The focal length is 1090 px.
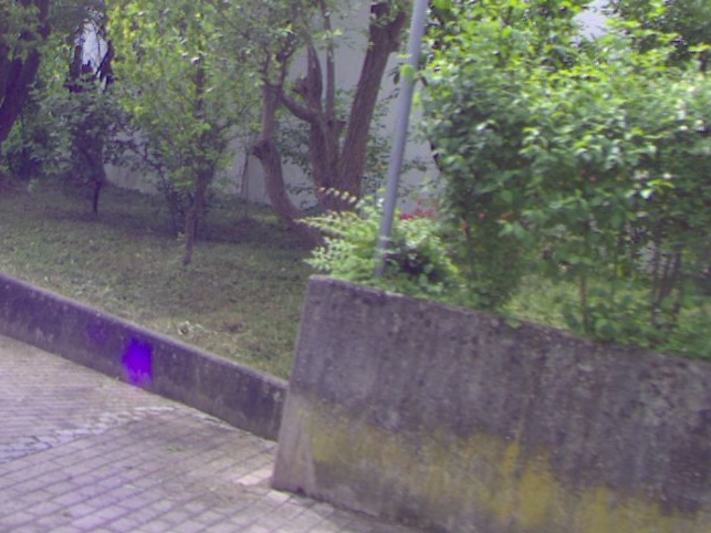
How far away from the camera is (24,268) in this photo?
9.13 meters

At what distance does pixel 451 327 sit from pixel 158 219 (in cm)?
779

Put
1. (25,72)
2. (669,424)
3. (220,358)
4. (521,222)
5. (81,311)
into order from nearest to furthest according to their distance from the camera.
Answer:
(669,424) < (521,222) < (220,358) < (81,311) < (25,72)

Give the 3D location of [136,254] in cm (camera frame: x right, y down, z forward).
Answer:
(-206, -9, 1028)

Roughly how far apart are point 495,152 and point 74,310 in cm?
370

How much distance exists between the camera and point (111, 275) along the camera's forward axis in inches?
360

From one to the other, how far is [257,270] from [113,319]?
99.9 inches

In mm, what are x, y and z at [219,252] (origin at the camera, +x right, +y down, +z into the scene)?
(-1316, -114, 10657)

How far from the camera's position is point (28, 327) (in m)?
8.25

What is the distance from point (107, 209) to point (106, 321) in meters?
5.43

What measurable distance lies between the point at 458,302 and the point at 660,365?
3.19ft

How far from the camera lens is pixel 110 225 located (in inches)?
461

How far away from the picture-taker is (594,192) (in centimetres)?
497

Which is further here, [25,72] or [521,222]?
[25,72]

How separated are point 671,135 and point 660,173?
26cm

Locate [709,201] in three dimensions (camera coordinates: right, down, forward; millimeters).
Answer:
(1423, -278, 5071)

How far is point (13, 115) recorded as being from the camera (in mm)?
14122

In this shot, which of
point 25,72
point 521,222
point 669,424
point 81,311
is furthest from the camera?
point 25,72

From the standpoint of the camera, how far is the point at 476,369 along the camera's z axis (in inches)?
203

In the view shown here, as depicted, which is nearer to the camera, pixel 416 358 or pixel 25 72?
pixel 416 358

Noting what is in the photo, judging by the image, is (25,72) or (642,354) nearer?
(642,354)

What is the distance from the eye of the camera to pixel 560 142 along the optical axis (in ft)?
16.4

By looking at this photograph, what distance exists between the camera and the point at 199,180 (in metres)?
9.84
